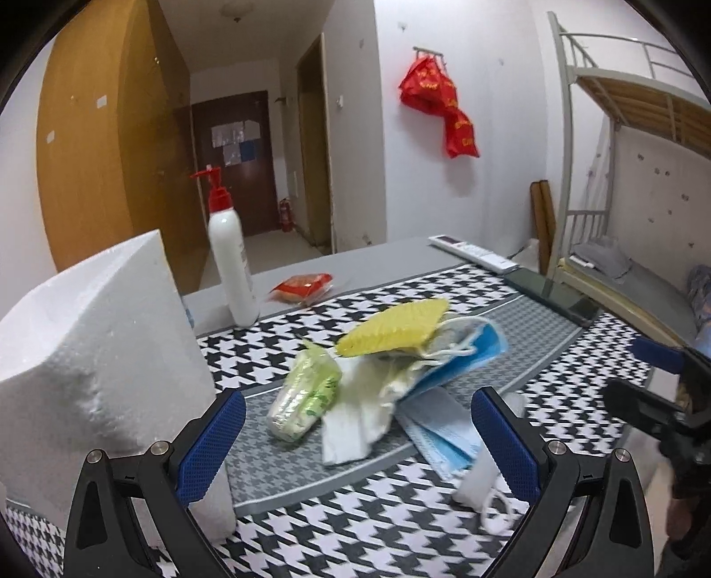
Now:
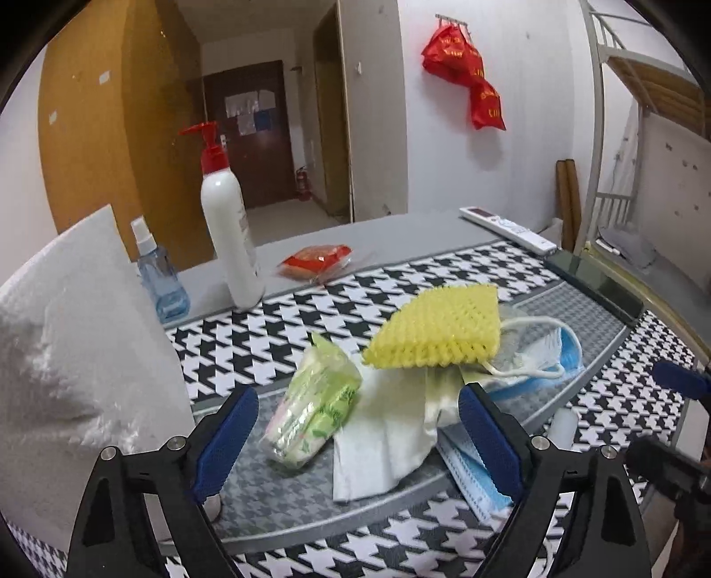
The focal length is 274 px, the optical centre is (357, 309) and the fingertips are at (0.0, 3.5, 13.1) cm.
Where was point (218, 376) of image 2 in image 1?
[224, 379]
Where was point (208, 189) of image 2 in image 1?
[215, 226]
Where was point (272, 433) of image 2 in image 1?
[274, 411]
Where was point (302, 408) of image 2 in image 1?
[297, 393]
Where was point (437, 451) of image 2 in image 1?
[400, 425]
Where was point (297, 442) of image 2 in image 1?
[294, 418]
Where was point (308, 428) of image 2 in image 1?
[302, 408]
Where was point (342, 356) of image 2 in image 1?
[327, 354]
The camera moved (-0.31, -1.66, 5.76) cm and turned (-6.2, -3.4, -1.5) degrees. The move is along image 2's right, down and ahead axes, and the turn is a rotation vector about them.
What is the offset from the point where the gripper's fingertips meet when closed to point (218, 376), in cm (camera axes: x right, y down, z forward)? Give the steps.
Same point in image 1: (224, 379)
Lens distortion: large, but it has little effect on this depth
Without the rotation = (224, 379) rotated by (6.2, 3.4, 1.5) degrees = (245, 344)
Parallax in y = 344 - 376 = -32 px
Pixels from centre = 344 - 309 = 35 px
Depth = (focal length · move down - pixels from centre · move ahead) / parallax = (274 · (-1.66) - 35 · 5.76) / (-32) = (-454.84 - 201.6) / (-32) = -656.44 / (-32) = 20.5 cm
Right of the camera ≈ -11.7 cm
Down from the camera ≈ 5.6 cm
Offset = (right, down, depth) - fingertips = (-11.7, 5.6, 20.5) - (0.0, 3.5, 13.1) = (-11.7, 2.1, 7.4) cm
Would closing now pinch that exact spot? no
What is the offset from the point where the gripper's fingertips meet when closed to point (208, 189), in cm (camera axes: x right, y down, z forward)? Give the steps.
Same point in image 1: (215, 226)
Lens distortion: too large to triangulate
Depth by eye ≈ 20.8 cm
Right of the camera ≈ -13.8 cm
Down from the camera ≈ -11.1 cm
Offset = (right, down, depth) - fingertips = (-13.8, -11.1, 20.8) - (0.0, 3.5, 13.1) = (-13.8, -14.6, 7.7) cm
Would closing now pinch that exact spot? no
